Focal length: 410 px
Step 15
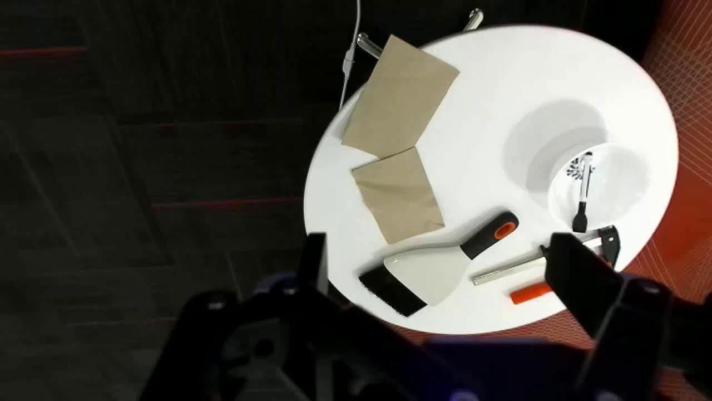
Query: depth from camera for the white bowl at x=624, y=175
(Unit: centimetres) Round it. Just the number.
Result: 61
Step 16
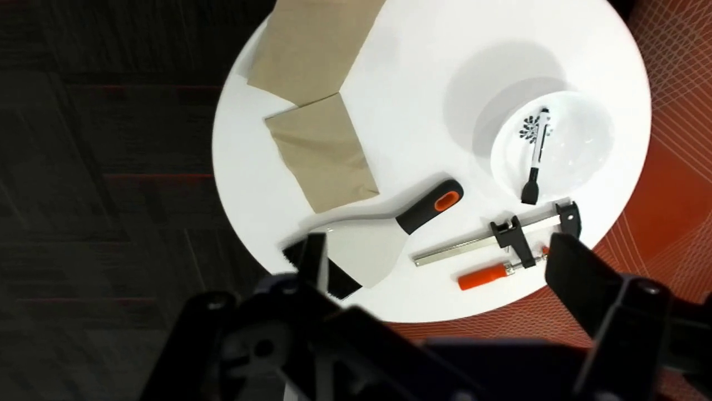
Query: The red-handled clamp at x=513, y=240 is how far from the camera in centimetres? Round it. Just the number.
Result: 62
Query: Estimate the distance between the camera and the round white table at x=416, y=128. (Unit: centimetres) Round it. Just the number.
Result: 54
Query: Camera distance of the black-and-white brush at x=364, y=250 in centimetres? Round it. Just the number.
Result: 63
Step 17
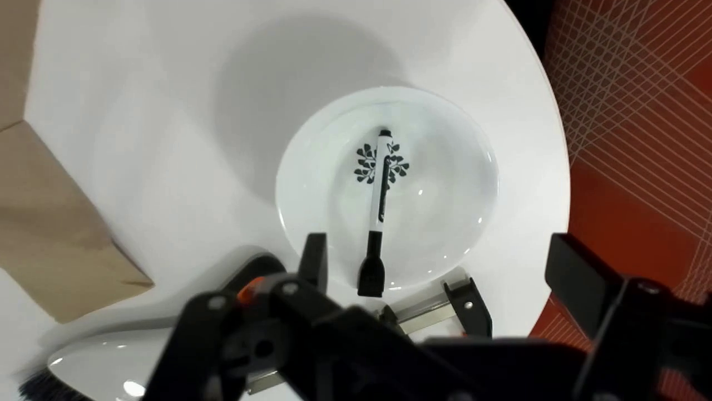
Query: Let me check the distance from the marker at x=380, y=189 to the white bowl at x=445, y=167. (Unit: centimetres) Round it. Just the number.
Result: 5
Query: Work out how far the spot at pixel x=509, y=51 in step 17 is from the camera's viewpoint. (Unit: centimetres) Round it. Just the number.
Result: 29
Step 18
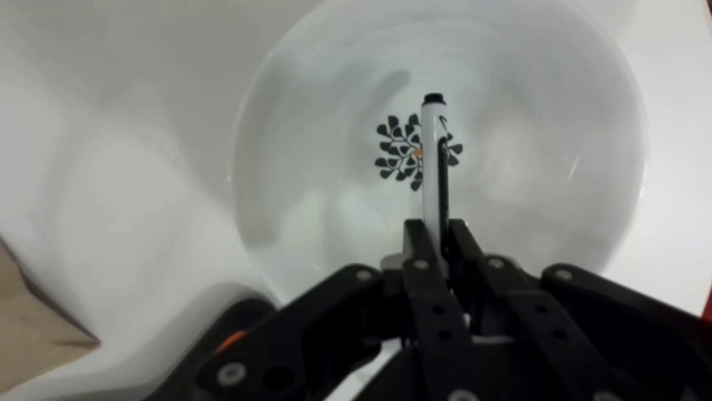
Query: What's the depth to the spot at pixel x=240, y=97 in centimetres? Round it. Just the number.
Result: 19
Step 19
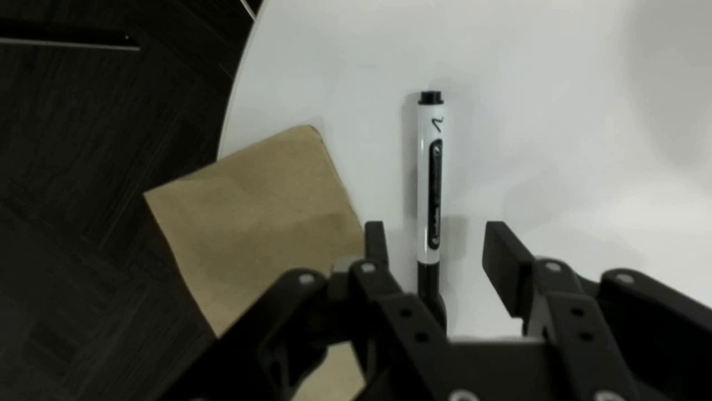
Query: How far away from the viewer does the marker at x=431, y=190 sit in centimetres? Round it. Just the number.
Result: 18
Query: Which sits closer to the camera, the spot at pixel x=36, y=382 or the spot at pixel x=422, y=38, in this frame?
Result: spot at pixel x=422, y=38
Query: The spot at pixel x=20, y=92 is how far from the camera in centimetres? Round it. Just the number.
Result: 102
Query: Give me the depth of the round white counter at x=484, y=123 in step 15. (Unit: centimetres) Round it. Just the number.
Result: 59
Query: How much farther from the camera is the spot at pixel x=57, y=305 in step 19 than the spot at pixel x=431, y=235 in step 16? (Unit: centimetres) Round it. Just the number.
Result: 58
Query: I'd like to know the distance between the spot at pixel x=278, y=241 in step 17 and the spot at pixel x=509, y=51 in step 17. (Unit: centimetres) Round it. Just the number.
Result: 23
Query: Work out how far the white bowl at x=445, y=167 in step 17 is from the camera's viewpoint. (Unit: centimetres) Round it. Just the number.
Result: 30
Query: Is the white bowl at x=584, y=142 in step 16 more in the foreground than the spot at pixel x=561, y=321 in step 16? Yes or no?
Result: yes
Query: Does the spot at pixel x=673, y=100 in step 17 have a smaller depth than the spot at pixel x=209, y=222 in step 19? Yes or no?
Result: no
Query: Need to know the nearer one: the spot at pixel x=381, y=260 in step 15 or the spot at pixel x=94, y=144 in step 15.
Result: spot at pixel x=381, y=260 in step 15
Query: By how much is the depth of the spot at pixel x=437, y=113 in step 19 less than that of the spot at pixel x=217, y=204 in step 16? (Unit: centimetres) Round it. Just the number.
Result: 137
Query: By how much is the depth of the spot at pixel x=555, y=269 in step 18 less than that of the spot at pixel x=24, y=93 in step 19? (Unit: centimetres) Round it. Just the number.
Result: 89
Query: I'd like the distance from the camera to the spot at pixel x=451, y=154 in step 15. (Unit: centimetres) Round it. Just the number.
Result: 62
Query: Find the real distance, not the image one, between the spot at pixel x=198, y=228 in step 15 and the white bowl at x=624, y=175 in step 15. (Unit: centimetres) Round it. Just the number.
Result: 148
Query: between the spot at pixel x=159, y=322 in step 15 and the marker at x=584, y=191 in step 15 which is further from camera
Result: spot at pixel x=159, y=322 in step 15
